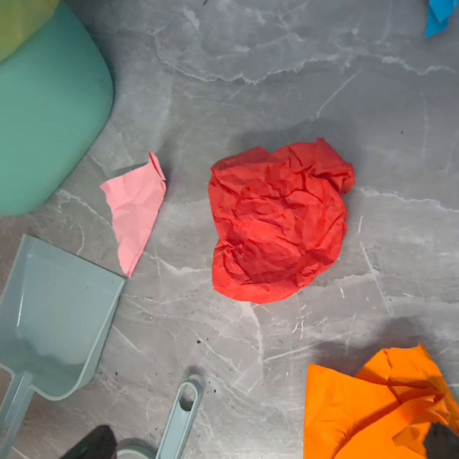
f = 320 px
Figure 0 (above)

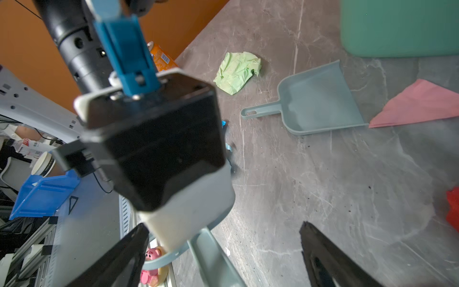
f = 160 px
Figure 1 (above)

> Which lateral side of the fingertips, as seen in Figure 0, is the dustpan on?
Left.
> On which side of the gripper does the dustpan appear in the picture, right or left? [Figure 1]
Right.
